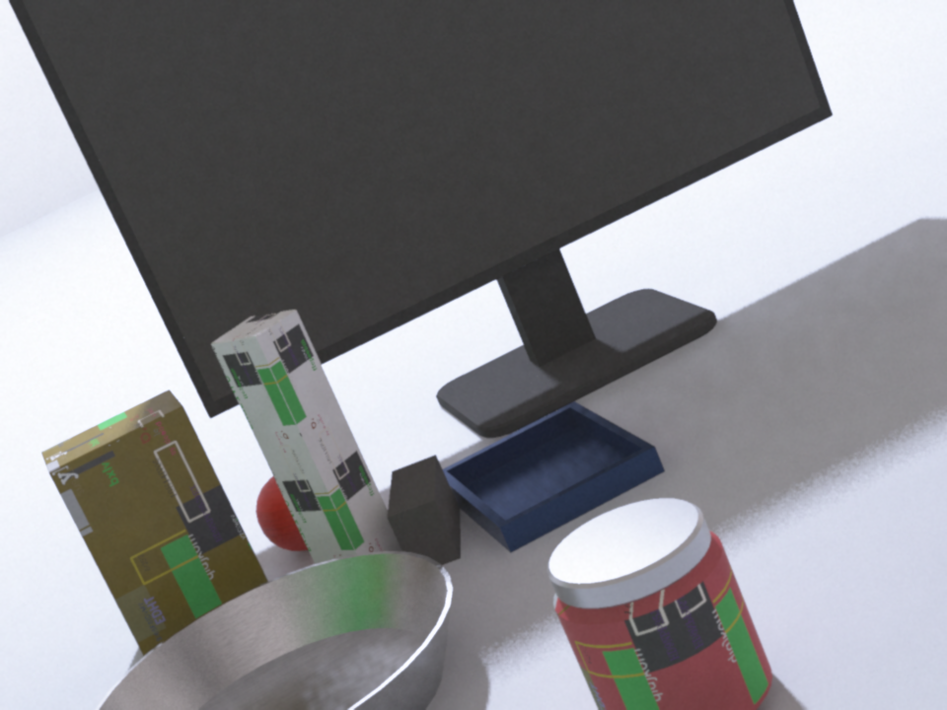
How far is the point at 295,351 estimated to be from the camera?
1.145 metres

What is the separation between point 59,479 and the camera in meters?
1.155

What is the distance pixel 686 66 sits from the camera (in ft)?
4.685

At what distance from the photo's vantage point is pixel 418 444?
142.0 cm

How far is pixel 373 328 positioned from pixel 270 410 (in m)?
0.254

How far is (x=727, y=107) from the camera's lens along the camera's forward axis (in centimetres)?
144.5

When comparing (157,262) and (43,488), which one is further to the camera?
(43,488)

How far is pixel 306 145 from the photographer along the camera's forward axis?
1.348 meters

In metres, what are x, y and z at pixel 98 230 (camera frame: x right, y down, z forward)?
(-0.714, -0.238, 3.271)

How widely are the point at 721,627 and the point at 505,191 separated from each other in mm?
637

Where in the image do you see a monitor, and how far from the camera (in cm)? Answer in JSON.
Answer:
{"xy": [414, 163], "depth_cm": 137.6}

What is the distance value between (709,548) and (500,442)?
0.460 metres

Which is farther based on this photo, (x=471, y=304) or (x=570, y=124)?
(x=471, y=304)

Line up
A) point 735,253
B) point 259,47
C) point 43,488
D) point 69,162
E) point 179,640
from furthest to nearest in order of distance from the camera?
point 69,162, point 43,488, point 735,253, point 259,47, point 179,640

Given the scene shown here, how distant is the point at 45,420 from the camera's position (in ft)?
6.604

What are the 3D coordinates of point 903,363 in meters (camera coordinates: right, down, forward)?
(0.295, 0.006, 1.181)

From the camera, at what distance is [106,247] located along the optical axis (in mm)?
3043

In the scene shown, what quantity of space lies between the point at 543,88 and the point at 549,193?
8.6 cm

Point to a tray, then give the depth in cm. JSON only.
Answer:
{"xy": [549, 474], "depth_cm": 123.8}
